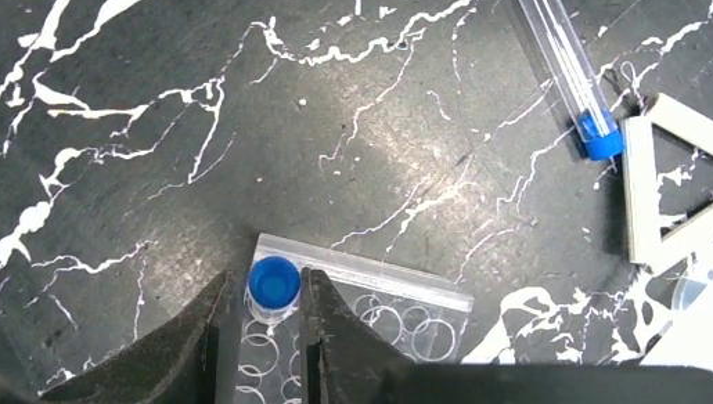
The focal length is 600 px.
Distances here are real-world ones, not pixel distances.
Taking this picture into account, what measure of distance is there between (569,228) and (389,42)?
3.98 inches

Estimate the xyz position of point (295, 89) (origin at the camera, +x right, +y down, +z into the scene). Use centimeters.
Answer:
(-2.3, -4.2, 22.5)

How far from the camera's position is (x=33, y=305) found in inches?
8.63

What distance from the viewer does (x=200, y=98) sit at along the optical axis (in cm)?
22.1

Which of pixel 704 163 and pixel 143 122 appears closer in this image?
pixel 143 122

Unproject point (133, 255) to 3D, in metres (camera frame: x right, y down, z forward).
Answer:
(-0.086, 0.020, 0.223)

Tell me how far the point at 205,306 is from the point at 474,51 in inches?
6.36

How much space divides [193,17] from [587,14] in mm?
149

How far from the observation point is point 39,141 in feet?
0.70

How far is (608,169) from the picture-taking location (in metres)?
0.24

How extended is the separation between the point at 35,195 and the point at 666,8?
25.1 centimetres

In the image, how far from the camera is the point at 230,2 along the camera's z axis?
0.721ft

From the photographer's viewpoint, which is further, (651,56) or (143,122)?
(651,56)

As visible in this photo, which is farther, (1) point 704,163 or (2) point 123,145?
(1) point 704,163

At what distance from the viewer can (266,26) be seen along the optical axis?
0.729 ft

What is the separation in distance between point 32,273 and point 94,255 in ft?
0.08

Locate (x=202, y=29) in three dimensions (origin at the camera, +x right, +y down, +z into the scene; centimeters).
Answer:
(-5.7, -6.4, 21.9)

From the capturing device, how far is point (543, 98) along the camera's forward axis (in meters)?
0.24

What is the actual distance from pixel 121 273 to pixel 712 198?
233 mm

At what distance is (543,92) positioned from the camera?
0.24 metres

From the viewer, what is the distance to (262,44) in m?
0.22
